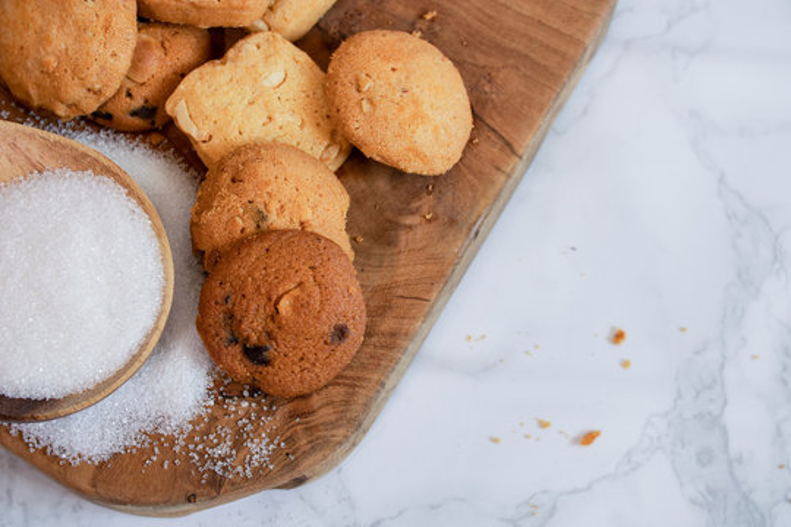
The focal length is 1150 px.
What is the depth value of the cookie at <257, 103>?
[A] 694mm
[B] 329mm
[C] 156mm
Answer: B
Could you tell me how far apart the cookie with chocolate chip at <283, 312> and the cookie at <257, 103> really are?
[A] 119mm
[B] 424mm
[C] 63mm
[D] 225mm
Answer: C
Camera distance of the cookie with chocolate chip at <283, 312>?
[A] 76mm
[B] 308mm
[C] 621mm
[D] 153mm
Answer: B
